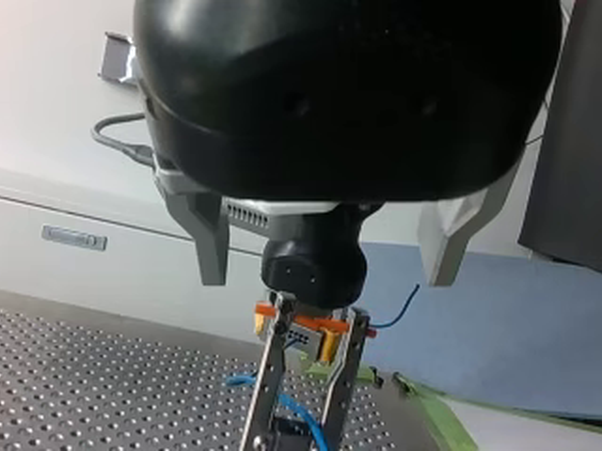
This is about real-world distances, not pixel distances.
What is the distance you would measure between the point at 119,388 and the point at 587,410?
563 mm

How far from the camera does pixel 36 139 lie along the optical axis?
129.1cm

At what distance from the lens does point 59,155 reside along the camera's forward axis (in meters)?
1.301

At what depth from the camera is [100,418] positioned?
0.411m

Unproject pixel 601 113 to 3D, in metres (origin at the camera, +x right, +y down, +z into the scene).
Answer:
(0.601, -0.224, 1.176)

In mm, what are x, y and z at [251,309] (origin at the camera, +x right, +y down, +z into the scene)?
(-97, 163, 1103)

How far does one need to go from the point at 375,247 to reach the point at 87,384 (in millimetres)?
725

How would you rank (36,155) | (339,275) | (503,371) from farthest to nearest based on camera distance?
(36,155), (503,371), (339,275)

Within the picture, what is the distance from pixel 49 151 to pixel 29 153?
0.151 ft

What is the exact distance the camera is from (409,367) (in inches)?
28.84

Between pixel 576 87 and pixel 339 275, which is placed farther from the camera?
pixel 576 87

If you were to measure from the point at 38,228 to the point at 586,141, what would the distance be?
1.095 metres

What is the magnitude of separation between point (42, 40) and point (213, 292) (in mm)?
688

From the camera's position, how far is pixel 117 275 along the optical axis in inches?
42.33

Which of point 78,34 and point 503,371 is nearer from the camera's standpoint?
point 503,371

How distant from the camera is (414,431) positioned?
0.521 m

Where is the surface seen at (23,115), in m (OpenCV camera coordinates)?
(-0.623, -0.247, 1.279)

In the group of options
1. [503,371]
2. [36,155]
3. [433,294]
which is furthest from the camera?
[36,155]

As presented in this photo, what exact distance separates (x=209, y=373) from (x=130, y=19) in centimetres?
97.9

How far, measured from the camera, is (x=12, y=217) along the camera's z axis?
1.049 meters

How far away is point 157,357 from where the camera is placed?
0.543m

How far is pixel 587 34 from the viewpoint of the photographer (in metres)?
1.212

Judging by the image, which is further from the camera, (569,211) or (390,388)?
(569,211)
